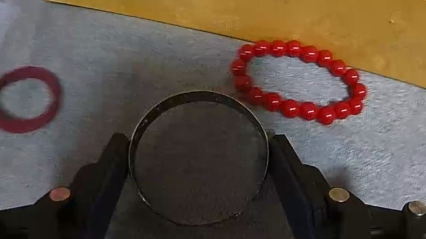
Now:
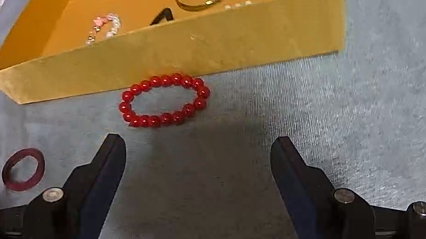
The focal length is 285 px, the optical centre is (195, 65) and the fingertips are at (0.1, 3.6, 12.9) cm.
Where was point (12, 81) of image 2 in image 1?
out of view
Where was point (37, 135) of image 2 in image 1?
[58, 53]
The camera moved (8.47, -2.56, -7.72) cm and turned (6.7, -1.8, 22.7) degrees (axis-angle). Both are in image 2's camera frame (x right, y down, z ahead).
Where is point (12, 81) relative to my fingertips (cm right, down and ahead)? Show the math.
Match in image 1: out of view, so can't triangulate
Depth by eye ≈ 26.3 cm
Right of the camera ≈ -19.9 cm
Down from the camera ≈ 1.8 cm
From the fingertips = (right, down, depth) - fingertips = (-19.9, 1.8, 26.3) - (0.1, 3.6, 12.9) = (-20.0, -1.8, 13.4) cm
Between the fingers? no
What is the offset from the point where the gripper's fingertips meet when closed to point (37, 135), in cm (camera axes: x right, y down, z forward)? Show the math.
Match in image 1: (58, 53)
Lens distortion: too large to triangulate
Depth by eye ≈ 25.6 cm
Right of the camera ≈ -16.4 cm
Down from the camera ≈ 7.3 cm
From the fingertips = (right, down, depth) - fingertips = (-16.4, 7.3, 25.6) - (0.1, 3.6, 12.9) = (-16.5, 3.7, 12.7) cm
Between the fingers? no
